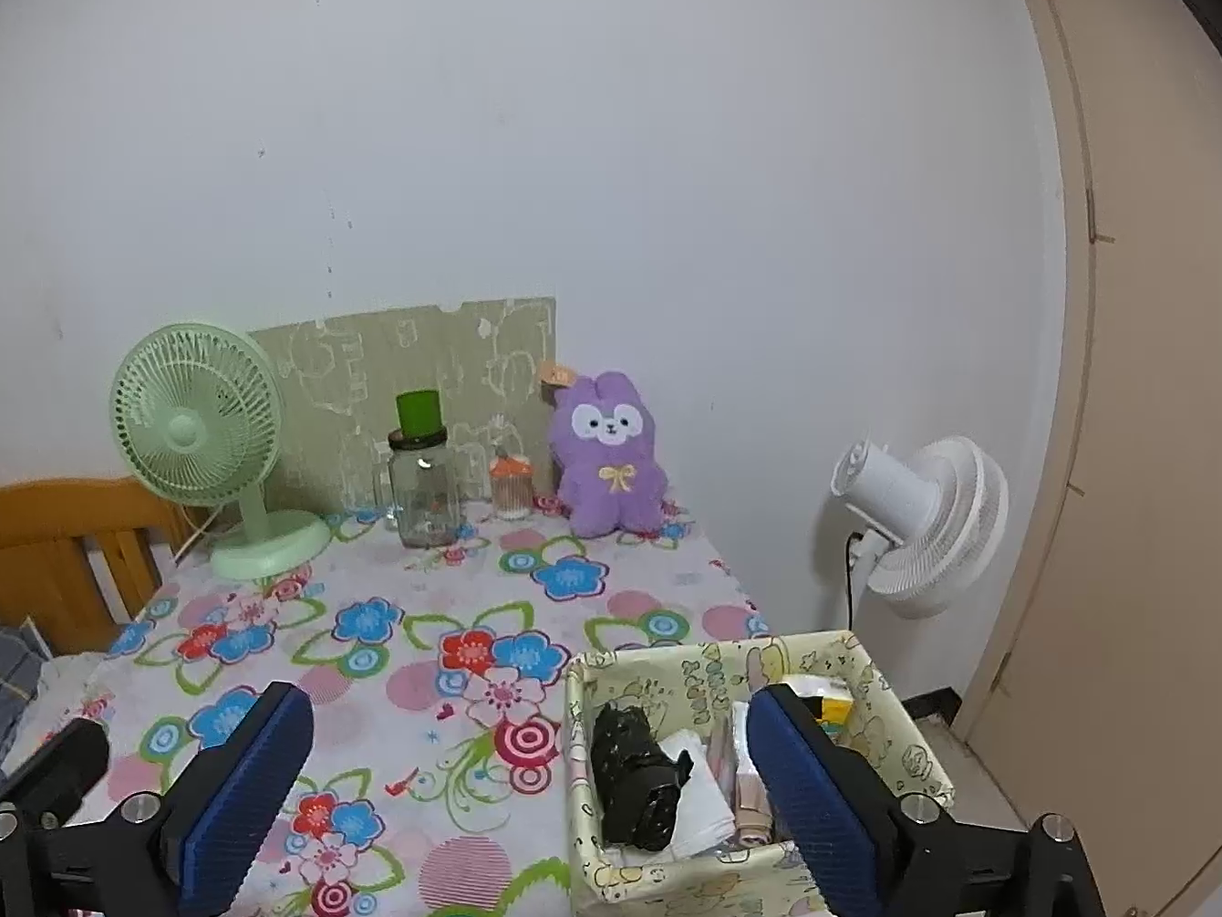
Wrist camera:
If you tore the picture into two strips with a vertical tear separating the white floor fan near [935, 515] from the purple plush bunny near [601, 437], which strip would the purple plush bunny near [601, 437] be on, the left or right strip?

Left

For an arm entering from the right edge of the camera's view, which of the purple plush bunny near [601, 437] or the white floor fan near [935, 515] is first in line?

The white floor fan

